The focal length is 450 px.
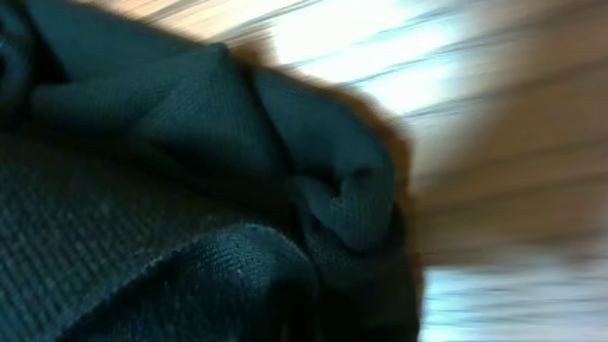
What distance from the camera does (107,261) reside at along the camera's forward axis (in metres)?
0.076

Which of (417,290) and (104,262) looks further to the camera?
(417,290)

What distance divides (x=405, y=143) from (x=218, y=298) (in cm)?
5.1

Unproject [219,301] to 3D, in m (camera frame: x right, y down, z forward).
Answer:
(-0.018, 0.028, 0.098)

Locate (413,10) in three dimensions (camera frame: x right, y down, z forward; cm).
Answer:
(2.0, -3.0, 8.1)

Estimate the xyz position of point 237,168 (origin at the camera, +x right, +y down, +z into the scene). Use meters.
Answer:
(-0.014, -0.001, 0.095)

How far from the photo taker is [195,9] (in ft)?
0.313

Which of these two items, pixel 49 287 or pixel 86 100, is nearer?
pixel 49 287

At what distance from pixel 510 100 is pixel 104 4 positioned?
3.58 inches

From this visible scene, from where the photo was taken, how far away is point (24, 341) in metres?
0.073

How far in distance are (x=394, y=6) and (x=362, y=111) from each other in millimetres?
21

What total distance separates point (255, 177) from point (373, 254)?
0.029m

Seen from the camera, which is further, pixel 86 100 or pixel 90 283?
pixel 86 100

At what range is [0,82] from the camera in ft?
0.337

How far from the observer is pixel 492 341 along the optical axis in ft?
0.330

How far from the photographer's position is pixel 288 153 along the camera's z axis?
9.6cm

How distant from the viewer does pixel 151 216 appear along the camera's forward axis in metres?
0.082

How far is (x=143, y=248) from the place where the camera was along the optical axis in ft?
0.260

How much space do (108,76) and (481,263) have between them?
0.090 m

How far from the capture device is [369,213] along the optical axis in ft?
0.289

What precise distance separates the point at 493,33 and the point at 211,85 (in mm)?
54
